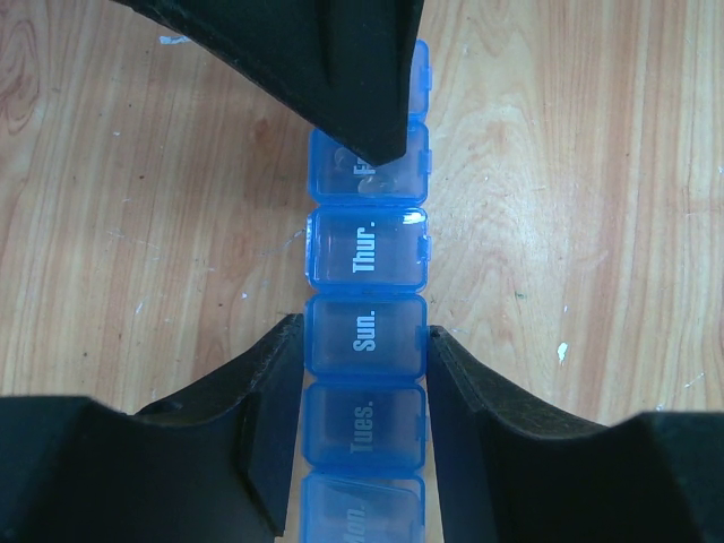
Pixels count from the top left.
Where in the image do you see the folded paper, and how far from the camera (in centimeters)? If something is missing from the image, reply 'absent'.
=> absent
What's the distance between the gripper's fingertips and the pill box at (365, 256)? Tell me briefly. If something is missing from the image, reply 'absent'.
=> Measured at the fingertips, my distance to the pill box at (365, 256) is 2.6 centimetres.
